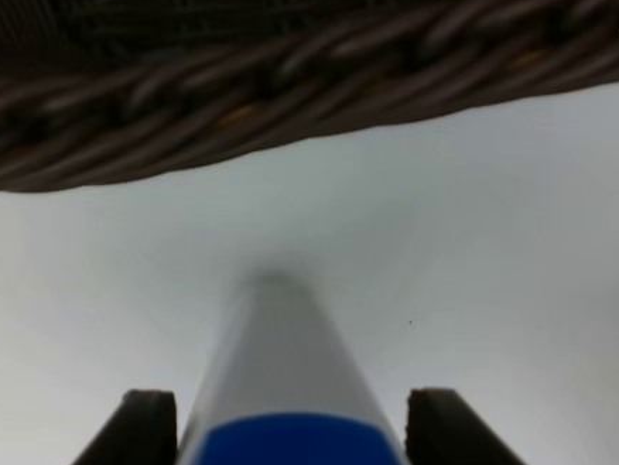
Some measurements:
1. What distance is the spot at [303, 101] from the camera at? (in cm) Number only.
11.5
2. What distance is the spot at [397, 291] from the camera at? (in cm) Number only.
21.4
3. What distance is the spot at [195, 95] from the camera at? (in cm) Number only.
11.4
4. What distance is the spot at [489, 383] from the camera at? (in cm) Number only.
21.7
